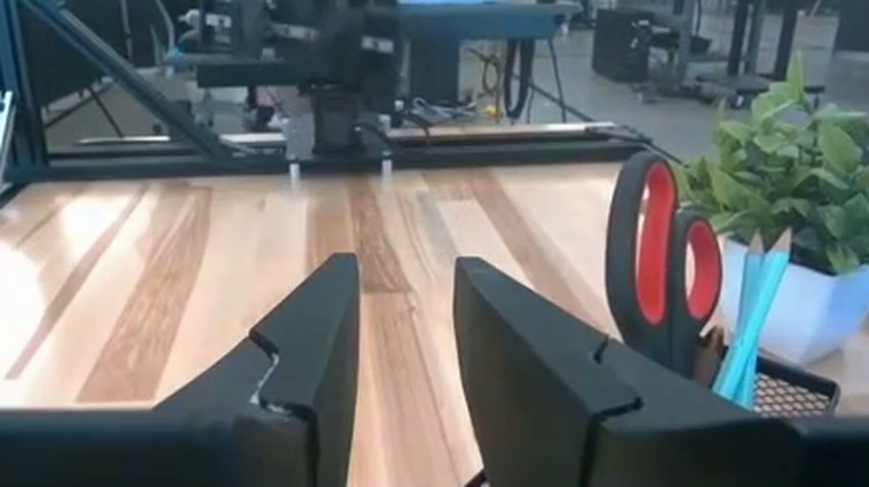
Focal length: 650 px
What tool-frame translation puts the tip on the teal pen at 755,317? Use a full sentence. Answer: Seen from the gripper's frame, the fingertips reach the teal pen at 755,317 by moving 140 mm to the right, 79 mm down and 109 mm forward.
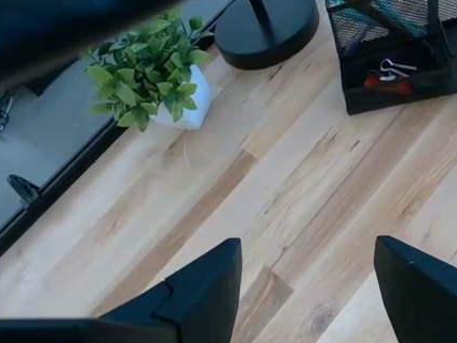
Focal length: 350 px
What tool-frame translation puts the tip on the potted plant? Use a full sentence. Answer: Seen from the gripper's frame, the fingertips reach the potted plant by moving 147 mm to the left, 46 mm up and 283 mm forward.
